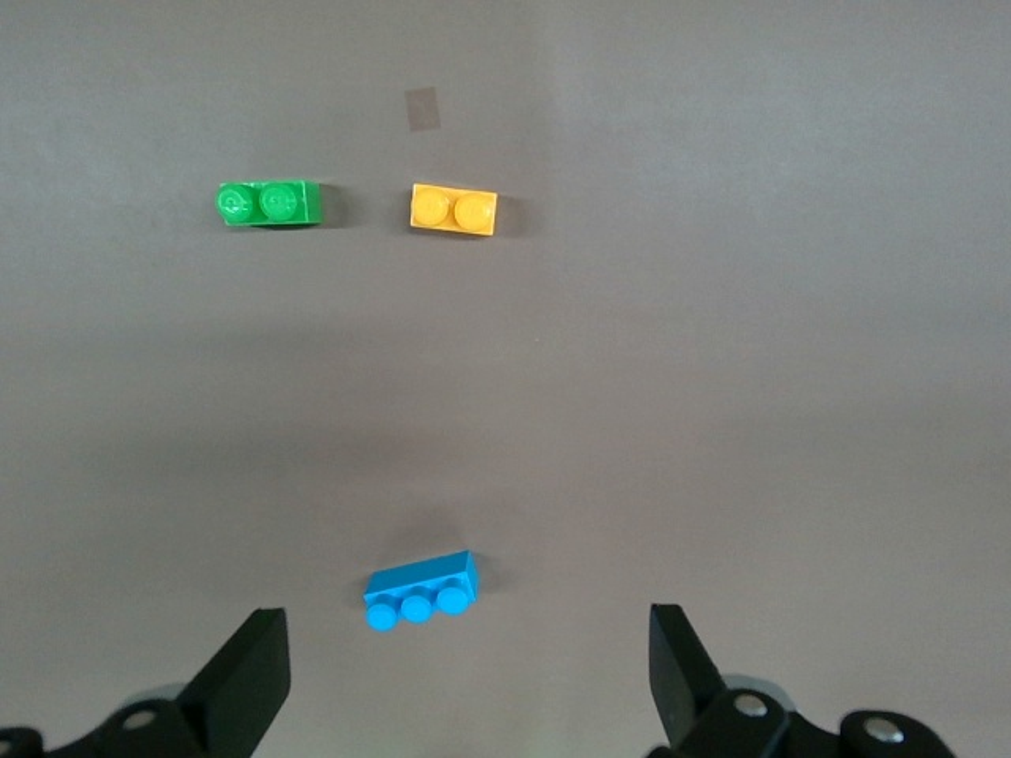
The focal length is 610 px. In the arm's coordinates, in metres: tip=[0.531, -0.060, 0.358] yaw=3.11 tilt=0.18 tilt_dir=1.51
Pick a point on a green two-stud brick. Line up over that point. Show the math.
Green two-stud brick: pixel (278, 201)
Going straight down, the gripper lands at: (499, 345)
Error right in the image ~ -0.154 m
Error up in the image ~ 0.118 m
Image right, in the arm's axes = (cos(yaw), sin(yaw)) = (cos(3.11), sin(3.11)) = (-1.000, 0.032)
Image up, in the arm's axes = (-sin(yaw), cos(yaw)) = (-0.032, -1.000)
Move = error right * image right + error up * image up = -0.154 * (-1.000, 0.032) + 0.118 * (-0.032, -1.000) = (0.150, -0.123) m
New position = tip + move = (0.531, -0.060) + (0.150, -0.123) = (0.681, -0.183) m
Length of the move = sqrt(0.150**2 + (-0.123)**2) = 0.194 m
Lined up to begin with (within 0.02 m)? 0.194 >= 0.02, so no
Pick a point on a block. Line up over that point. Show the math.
Block: pixel (413, 591)
Going straight down, the gripper lands at: (499, 345)
Error right in the image ~ -0.080 m
Error up in the image ~ -0.214 m
Image right, in the arm's axes = (cos(yaw), sin(yaw)) = (cos(3.11), sin(3.11)) = (-1.000, 0.032)
Image up, in the arm's axes = (-sin(yaw), cos(yaw)) = (-0.032, -1.000)
Move = error right * image right + error up * image up = -0.080 * (-1.000, 0.032) + (-0.214) * (-0.032, -1.000) = (0.087, 0.211) m
New position = tip + move = (0.531, -0.060) + (0.087, 0.211) = (0.618, 0.151) m
Length of the move = sqrt(0.087**2 + 0.211**2) = 0.228 m
Lined up to begin with (within 0.02 m)? 0.228 >= 0.02, so no
